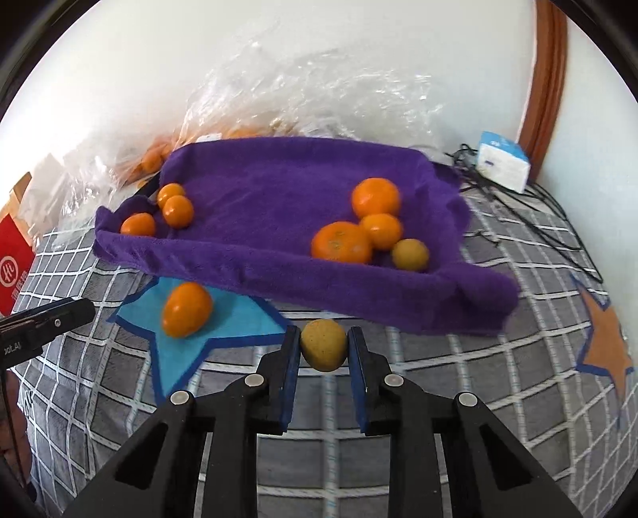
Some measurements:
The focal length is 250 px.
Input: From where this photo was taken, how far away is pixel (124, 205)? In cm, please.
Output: 20 centimetres
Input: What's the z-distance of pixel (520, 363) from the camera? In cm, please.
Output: 12 centimetres
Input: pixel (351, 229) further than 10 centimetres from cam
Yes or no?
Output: yes
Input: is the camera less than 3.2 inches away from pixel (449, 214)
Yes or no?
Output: no
